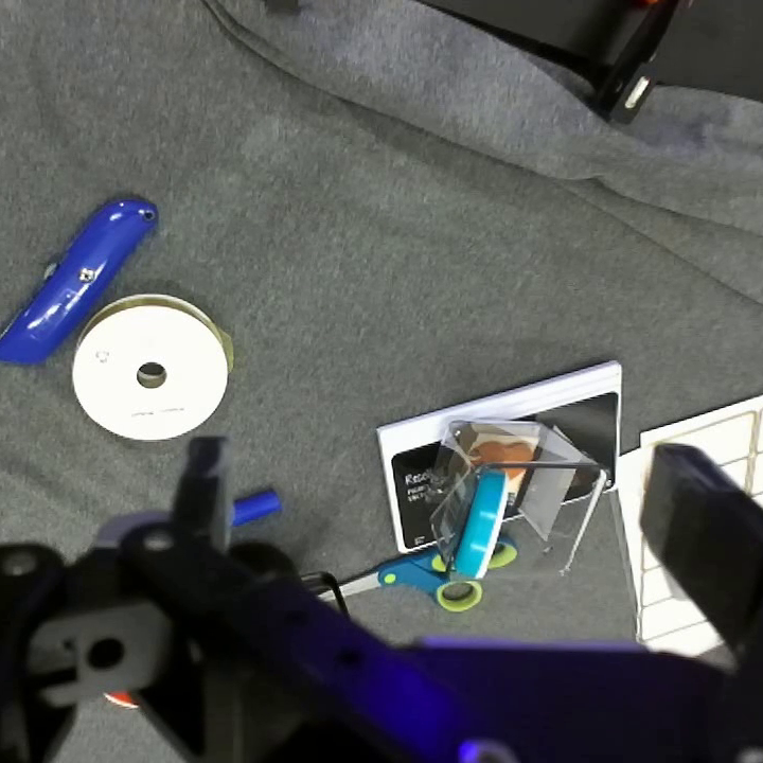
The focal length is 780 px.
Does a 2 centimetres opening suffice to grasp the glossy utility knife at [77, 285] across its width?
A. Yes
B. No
B
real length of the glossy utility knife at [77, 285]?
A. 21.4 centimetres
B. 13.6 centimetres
B
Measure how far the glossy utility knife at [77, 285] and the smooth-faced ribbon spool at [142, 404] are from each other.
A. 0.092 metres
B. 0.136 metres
A
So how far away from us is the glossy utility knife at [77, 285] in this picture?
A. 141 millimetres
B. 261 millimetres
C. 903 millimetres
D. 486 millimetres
D
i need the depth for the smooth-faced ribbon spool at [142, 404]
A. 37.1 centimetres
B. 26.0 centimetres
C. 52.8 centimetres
C
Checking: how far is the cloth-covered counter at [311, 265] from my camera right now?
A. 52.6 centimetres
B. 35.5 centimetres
A
